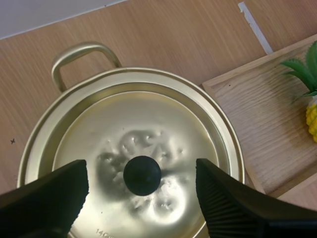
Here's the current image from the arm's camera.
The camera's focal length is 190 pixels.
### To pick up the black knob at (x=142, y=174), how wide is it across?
2.5 centimeters

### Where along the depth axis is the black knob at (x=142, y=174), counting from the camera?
12.3 centimeters

